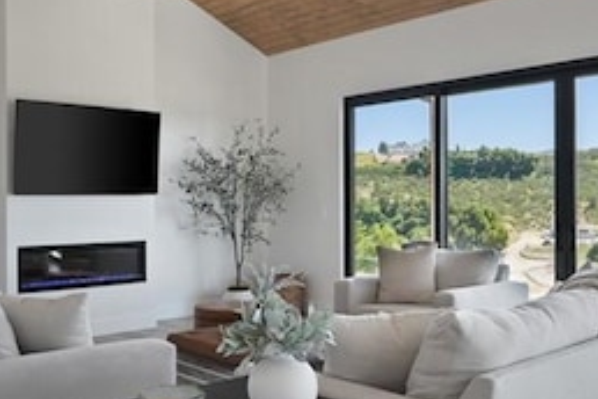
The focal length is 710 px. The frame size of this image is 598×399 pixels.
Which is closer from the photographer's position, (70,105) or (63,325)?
(63,325)

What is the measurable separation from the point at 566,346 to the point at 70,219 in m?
4.60

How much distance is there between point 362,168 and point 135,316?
2779mm

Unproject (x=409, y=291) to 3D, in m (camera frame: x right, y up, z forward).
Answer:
(0.86, -0.73, 5.73)

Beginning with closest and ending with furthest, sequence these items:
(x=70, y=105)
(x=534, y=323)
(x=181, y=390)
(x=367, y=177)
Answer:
(x=181, y=390) → (x=534, y=323) → (x=70, y=105) → (x=367, y=177)

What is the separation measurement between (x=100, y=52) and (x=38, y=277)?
2073mm

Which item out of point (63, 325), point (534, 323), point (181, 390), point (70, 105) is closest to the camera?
point (181, 390)

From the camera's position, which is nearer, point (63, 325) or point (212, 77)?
point (63, 325)

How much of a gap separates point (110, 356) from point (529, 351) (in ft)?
5.40

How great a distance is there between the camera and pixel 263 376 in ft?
6.64

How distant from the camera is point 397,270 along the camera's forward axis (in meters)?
5.83

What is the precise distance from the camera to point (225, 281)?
790 centimetres

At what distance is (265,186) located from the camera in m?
7.86

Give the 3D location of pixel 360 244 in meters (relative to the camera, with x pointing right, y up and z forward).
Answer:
(0.63, -0.48, 7.56)

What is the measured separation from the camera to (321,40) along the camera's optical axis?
24.9 ft

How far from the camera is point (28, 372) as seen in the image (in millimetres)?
2693

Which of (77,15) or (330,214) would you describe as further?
(330,214)

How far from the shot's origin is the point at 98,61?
248 inches

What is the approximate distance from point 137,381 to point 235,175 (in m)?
4.75

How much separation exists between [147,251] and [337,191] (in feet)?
6.97

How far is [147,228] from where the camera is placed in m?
6.69

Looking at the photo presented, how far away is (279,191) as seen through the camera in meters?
7.96

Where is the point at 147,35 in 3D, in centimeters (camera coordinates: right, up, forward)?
(-145, 155, 666)
